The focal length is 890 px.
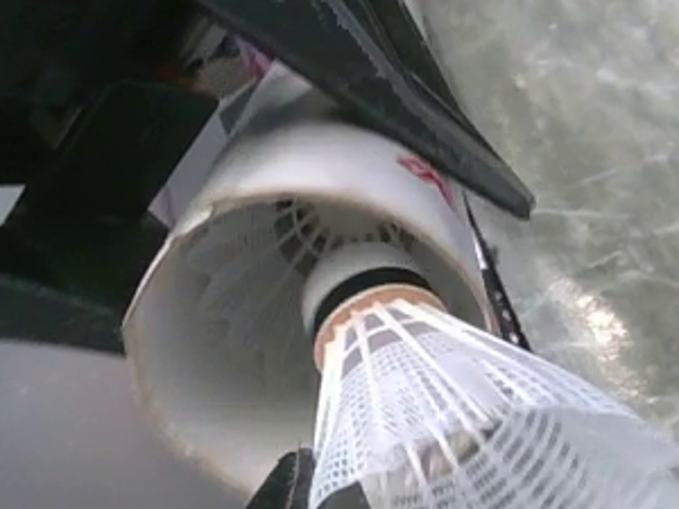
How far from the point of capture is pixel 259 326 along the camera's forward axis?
202 mm

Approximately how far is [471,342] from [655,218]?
1.088 feet

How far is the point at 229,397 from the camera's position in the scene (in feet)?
0.65

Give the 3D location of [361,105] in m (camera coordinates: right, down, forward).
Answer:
(0.004, -0.030, 0.186)

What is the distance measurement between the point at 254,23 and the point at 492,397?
8.7 centimetres

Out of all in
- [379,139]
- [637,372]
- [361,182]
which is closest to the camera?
[361,182]

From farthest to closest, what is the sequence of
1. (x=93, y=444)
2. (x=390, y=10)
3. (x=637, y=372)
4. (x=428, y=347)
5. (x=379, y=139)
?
(x=93, y=444), (x=637, y=372), (x=390, y=10), (x=379, y=139), (x=428, y=347)

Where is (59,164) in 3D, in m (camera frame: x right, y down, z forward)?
(-0.064, -0.020, 0.209)

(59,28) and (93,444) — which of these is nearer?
(59,28)

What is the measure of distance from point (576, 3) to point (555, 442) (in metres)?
0.40

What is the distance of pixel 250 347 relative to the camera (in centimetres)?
20.1

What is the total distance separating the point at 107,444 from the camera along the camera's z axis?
2.058ft

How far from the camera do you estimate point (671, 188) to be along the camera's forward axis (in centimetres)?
43.8

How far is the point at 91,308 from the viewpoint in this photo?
199 mm

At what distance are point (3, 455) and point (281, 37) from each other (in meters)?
0.61

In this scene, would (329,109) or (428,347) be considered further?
(329,109)

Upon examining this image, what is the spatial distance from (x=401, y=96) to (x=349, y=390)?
0.240 ft

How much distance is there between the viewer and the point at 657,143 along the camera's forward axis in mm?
446

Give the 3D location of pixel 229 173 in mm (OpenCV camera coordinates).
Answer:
(-21, -15, 174)

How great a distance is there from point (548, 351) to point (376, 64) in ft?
1.00

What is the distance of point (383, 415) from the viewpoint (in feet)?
0.43

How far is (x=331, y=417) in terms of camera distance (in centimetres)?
13.8

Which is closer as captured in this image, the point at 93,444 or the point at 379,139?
the point at 379,139
